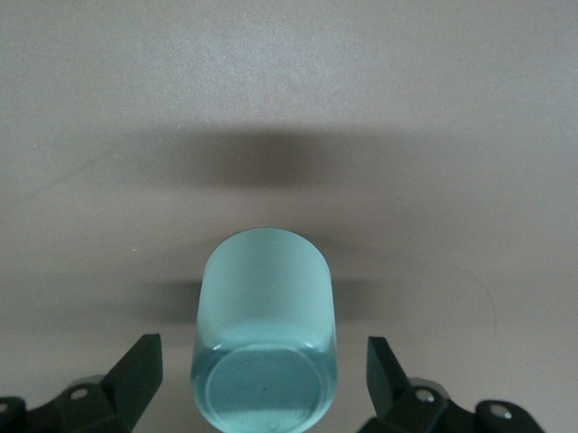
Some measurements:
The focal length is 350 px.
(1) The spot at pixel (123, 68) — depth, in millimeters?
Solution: 169 millimeters
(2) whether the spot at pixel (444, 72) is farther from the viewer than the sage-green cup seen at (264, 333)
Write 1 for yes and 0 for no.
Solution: 1
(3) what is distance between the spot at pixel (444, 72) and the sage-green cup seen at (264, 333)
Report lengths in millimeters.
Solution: 156 millimeters
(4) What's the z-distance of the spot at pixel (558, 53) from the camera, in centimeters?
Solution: 17.9 centimeters
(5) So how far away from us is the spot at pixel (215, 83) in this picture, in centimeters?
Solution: 17.4 centimeters
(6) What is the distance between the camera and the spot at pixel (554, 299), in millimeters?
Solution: 223 millimeters
